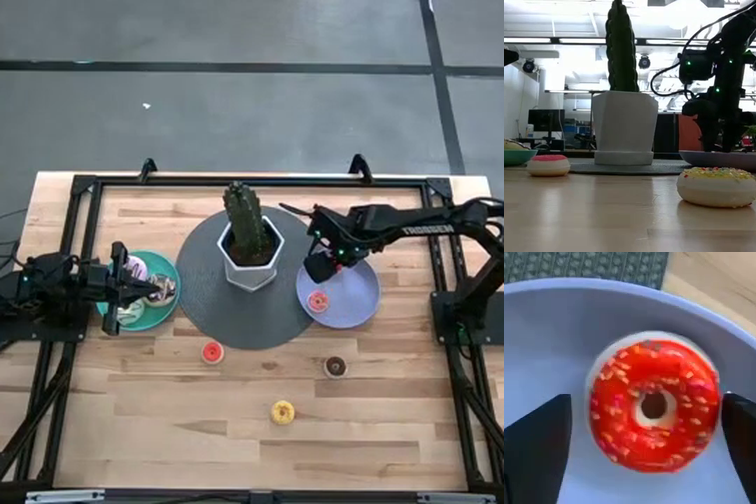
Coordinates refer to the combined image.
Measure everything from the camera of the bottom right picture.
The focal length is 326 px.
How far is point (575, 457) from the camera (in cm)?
13.5
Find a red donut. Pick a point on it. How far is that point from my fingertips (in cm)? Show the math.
Where the fingertips would meet: at (649, 406), depth ~ 10.9 cm
Red donut: at (654, 403), depth ~ 10.5 cm
Forward = object depth - fingertip depth = 10.5 - 10.9 = -0.4 cm
Right of the fingertips ~ 0.1 cm
Down from the fingertips ~ -0.2 cm
Total distance = sqrt(forward**2 + right**2 + down**2) = sqrt((-0.4)**2 + 0.1**2 + (-0.2)**2) = 0.5 cm
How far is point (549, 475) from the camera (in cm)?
8.1
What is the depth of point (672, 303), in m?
0.101
